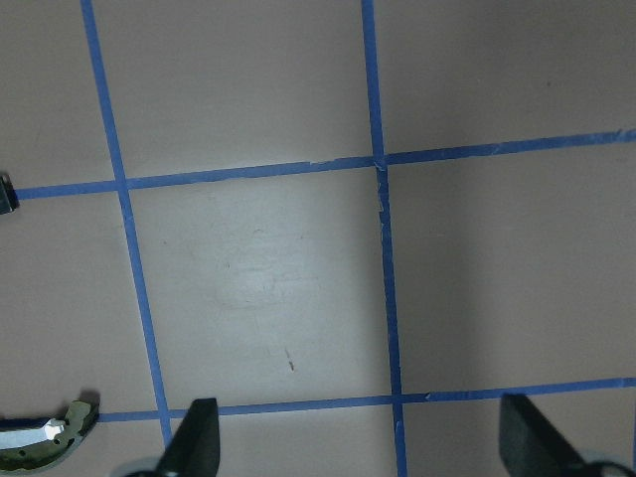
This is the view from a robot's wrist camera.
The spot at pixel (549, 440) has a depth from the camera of 11.6 centimeters.
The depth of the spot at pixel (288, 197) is 42.8 centimeters.
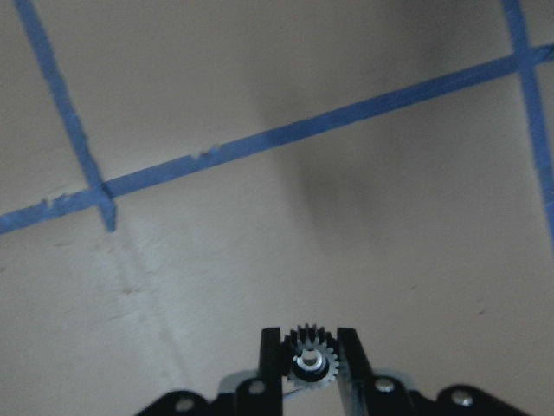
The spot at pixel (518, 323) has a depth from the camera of 25.4 centimeters.
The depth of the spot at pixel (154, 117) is 21.9 centimeters.
